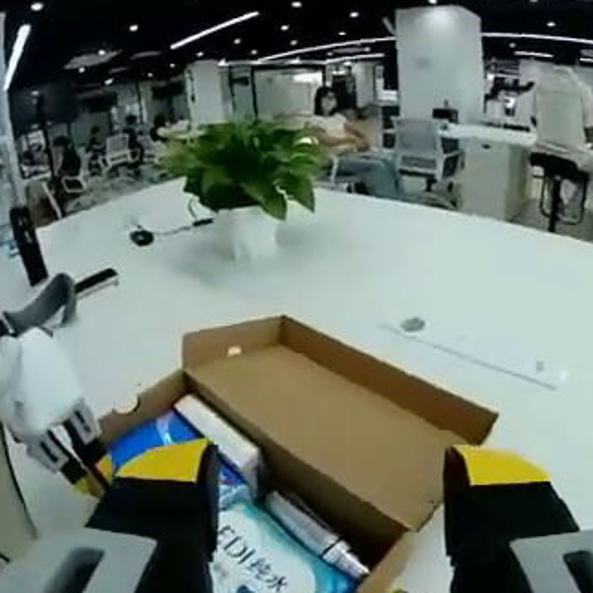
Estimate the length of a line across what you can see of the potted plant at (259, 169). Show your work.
True span ≈ 26.0 cm
Edges: (211, 208), (306, 133)
Apparent span = √((306 - 211)² + (208 - 133)²) = 121 px
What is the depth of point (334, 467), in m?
0.281
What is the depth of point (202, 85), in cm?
526.0
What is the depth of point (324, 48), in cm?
518.9
